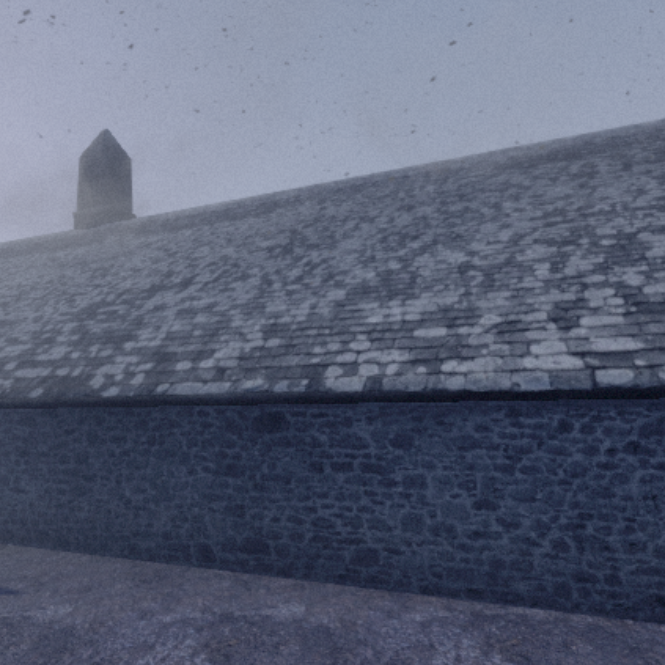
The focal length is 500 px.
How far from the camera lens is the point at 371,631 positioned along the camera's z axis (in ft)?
21.2

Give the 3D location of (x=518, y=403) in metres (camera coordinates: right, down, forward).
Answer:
(2.60, 0.97, 7.10)

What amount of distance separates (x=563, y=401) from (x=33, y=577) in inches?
350

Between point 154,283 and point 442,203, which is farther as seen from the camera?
point 154,283

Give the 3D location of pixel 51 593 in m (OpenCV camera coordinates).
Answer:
(-4.31, 3.97, 8.01)

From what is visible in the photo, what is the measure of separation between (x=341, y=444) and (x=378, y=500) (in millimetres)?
988

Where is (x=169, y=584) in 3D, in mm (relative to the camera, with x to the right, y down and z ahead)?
(-2564, 3922, 8181)

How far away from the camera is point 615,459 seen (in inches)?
260

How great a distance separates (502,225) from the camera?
10360 millimetres

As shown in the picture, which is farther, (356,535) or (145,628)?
(356,535)

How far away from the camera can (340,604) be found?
7.22m

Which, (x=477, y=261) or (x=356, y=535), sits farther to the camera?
(x=477, y=261)

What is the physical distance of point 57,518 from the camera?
10.1m

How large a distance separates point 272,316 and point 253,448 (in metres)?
2.77

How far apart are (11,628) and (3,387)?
572cm

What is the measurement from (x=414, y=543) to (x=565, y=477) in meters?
2.33

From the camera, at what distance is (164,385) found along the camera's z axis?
30.7 feet

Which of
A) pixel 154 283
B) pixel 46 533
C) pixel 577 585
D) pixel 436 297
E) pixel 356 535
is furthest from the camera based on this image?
pixel 154 283

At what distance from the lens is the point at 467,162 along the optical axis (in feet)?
45.2

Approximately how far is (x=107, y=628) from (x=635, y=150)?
13617mm

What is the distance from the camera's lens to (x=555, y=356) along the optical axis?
719cm

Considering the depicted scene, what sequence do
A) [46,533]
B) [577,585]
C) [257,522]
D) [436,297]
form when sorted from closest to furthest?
[577,585], [257,522], [436,297], [46,533]

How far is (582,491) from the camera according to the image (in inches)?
265
